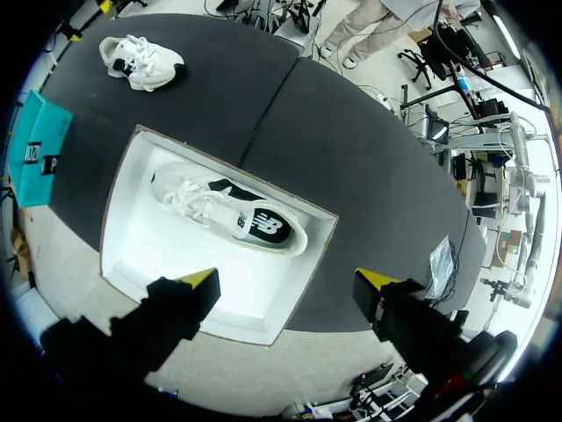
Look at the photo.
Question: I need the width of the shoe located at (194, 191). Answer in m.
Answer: That'd be about 0.082 m.

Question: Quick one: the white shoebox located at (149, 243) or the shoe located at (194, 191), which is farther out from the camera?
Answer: The farther one is the white shoebox.

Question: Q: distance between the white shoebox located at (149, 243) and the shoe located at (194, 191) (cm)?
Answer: Approximately 18.4 cm.

